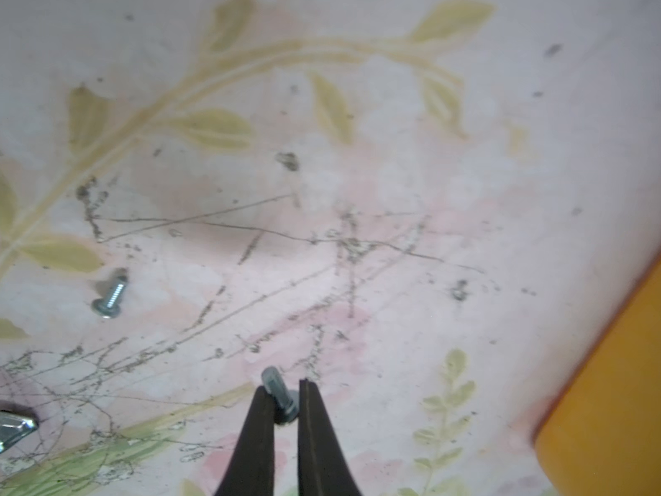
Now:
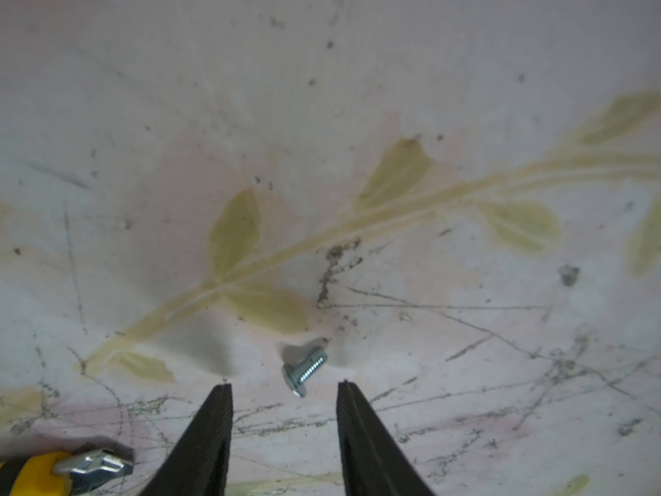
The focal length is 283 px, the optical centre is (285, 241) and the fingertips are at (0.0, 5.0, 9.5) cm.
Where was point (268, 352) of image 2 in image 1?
[86, 292]
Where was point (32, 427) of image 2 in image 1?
out of view
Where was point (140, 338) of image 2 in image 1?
out of view
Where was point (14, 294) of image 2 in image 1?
out of view
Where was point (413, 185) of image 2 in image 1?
[105, 122]
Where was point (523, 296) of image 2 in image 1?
[263, 190]
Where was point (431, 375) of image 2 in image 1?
[236, 281]
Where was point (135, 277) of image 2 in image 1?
out of view
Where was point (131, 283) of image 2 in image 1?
out of view
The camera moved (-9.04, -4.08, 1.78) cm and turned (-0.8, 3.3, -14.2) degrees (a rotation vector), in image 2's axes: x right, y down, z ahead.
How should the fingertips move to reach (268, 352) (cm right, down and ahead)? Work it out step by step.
Same point in image 1: (86, 292)
Lens distortion: small
Without the rotation = (86, 292) rotated by (0.8, -3.3, 14.2) degrees = (55, 236)
Disparity in x = 55 - 268 = -213 px
Pixels from centre = 55 - 285 = -230 px
Depth = (focal length × move right - pixels from centre × move ahead) / disparity = (283 × (-9.04) - (-230) × 1.78) / (-213) = (-2558.32 - (-409.4)) / (-213) = -2148.92 / (-213) = 10.1 cm
Right of the camera ≈ -0.6 cm
Down from the camera ≈ 3.7 cm
From the fingertips = (right, down, depth) - fingertips = (-0.6, 3.7, 10.1) - (0.0, 5.0, 9.5) = (-0.6, -1.3, 0.6) cm
Between the fingers? maybe
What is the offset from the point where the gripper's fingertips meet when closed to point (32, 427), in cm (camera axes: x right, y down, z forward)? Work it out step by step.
Same point in image 1: out of view, so can't triangulate
Depth ≈ 11.2 cm
Right of the camera ≈ -10.0 cm
Down from the camera ≈ 6.9 cm
From the fingertips = (right, down, depth) - fingertips = (-10.0, 6.9, 11.2) - (0.0, 5.0, 9.5) = (-10.0, 1.9, 1.7) cm
Between the fingers? no
